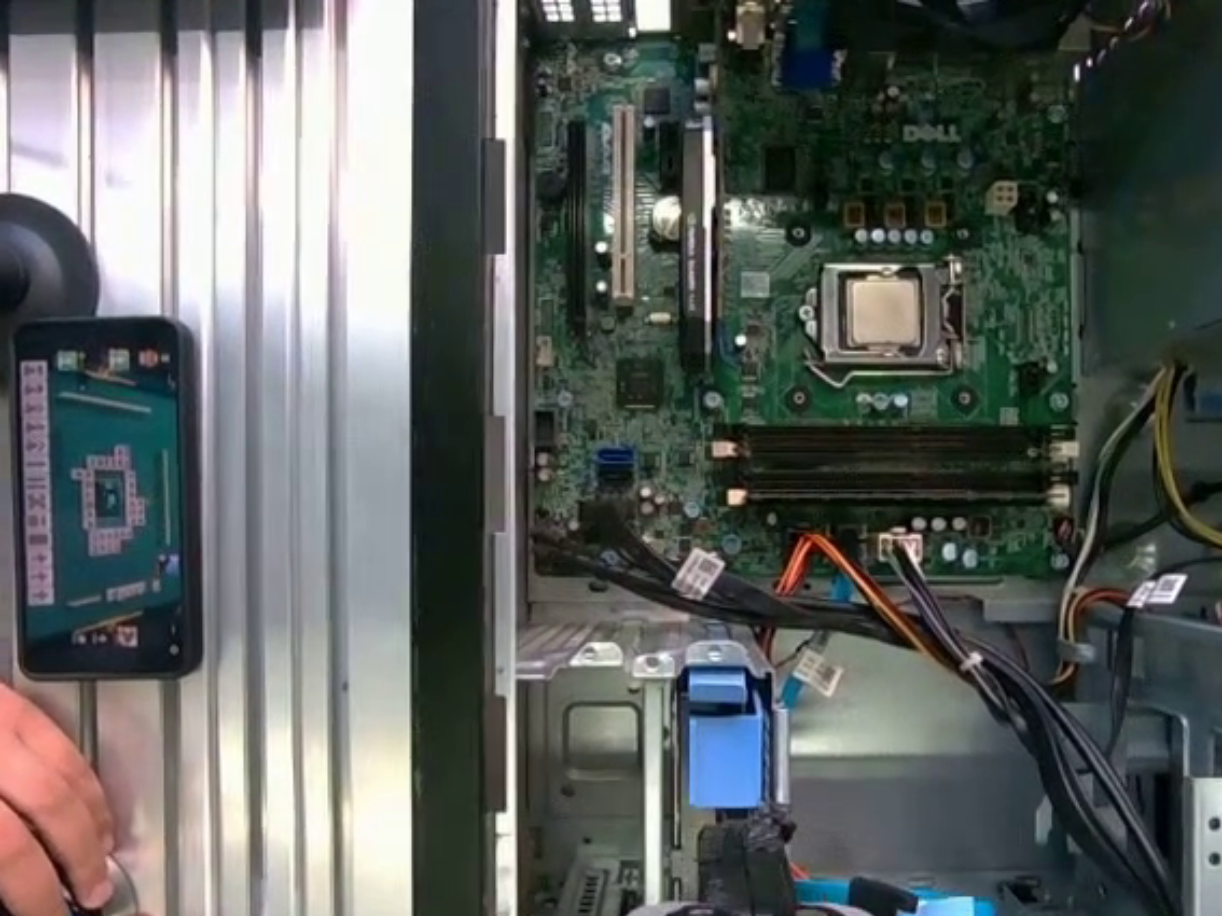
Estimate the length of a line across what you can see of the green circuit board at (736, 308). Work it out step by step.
Physical span ~ 24.4 cm
Opposite edges: (533, 306), (1070, 312)
Apparent span = sqrt((1070 - 533)**2 + (312 - 306)**2) = 537 px
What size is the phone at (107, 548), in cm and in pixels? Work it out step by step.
Physical span ~ 16.5 cm
Opposite edges: (101, 317), (111, 677)
Apparent span = sqrt((111 - 101)**2 + (677 - 317)**2) = 360 px
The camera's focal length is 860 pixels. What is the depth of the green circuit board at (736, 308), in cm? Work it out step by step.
Distance from the camera = focal length * physical span / apparent span = 860 * 24.4 / 537 = 39.1 cm
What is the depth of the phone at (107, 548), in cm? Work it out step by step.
Distance from the camera = focal length * physical span / apparent span = 860 * 16.5 / 360 = 39.4 cm
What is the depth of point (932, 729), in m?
0.402
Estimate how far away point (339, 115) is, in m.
0.400
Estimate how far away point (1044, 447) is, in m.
0.372
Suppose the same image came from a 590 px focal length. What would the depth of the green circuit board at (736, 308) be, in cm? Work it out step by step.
Distance from the camera = focal length * physical span / apparent span = 590 * 24.4 / 537 = 26.8 cm
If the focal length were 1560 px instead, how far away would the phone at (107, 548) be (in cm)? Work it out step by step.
Distance from the camera = focal length * physical span / apparent span = 1560 * 16.5 / 360 = 71.5 cm
